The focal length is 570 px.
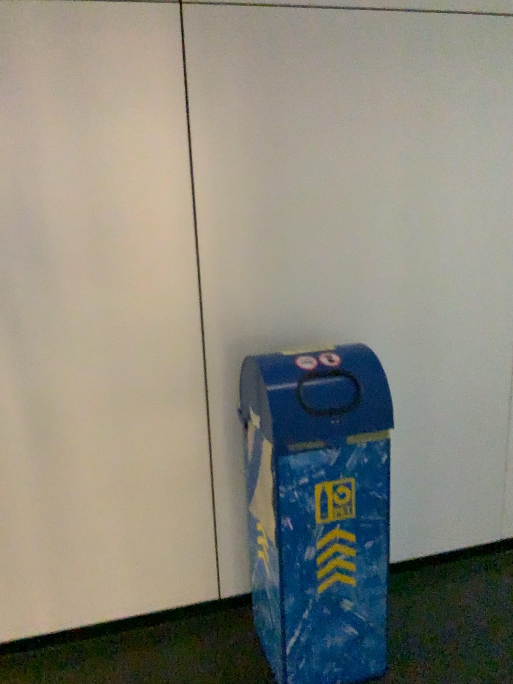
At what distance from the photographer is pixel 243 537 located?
2189 mm

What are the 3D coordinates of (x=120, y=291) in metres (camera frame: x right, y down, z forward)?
(-0.44, -0.14, 1.88)

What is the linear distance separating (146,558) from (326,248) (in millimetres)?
1301

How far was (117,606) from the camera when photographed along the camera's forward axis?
6.97 feet

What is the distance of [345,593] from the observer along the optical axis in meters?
1.79

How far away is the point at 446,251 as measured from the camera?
84.1 inches

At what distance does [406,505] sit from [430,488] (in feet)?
0.39

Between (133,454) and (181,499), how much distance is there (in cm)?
26

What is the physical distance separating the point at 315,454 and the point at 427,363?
0.80 meters

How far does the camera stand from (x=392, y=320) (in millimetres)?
2145

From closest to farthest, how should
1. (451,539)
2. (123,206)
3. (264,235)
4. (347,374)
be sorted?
(347,374)
(123,206)
(264,235)
(451,539)

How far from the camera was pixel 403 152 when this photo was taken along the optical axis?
2.01m

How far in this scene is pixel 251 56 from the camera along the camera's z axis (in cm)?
181

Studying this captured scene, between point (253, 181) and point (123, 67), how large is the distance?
1.72 ft

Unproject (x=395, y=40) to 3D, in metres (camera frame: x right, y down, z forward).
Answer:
(0.47, -0.98, 1.91)

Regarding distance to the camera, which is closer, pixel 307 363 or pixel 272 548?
pixel 307 363

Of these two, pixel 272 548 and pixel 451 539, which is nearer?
pixel 272 548

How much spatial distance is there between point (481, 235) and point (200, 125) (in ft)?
3.66

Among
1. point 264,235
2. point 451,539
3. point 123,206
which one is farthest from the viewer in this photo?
point 451,539

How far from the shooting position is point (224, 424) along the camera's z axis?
208 cm

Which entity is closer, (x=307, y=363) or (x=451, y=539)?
(x=307, y=363)

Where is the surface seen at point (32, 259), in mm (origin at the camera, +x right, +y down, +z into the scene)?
(-695, -235, 1787)

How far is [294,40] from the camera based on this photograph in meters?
1.83
